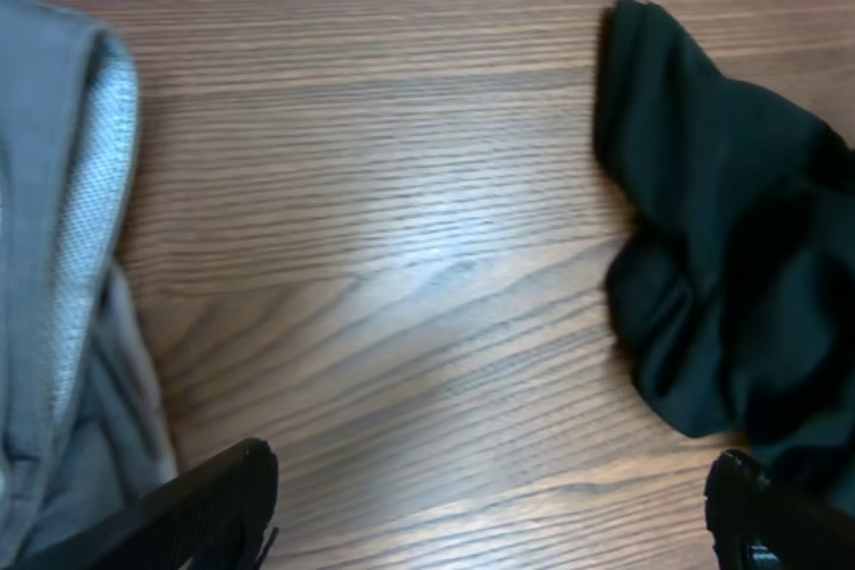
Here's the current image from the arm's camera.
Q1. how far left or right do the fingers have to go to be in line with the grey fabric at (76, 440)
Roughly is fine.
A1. Left: 14 cm

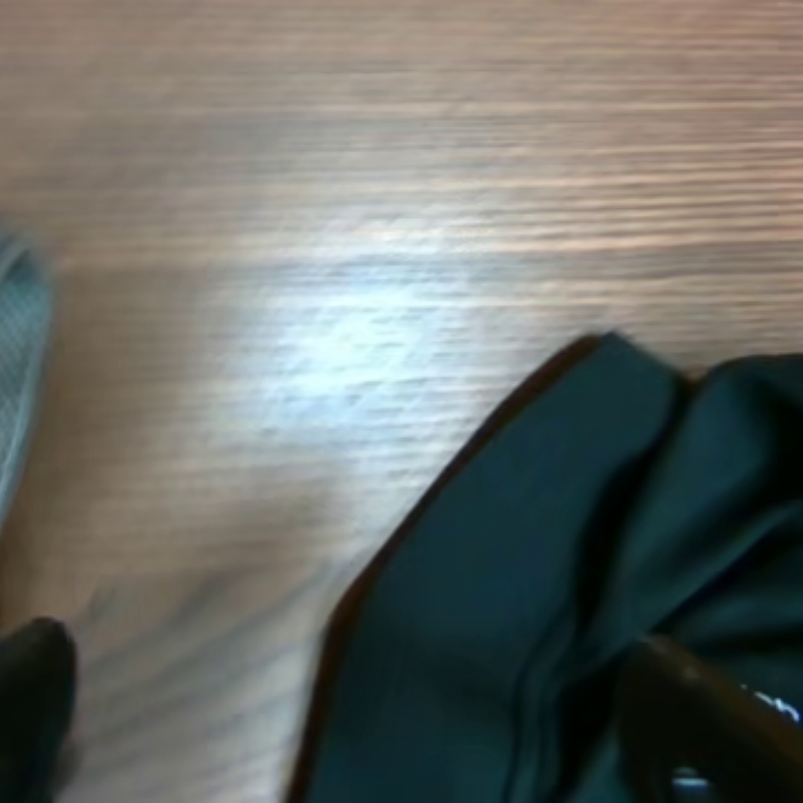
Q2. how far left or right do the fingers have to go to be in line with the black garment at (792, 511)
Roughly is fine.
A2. Right: 13 cm

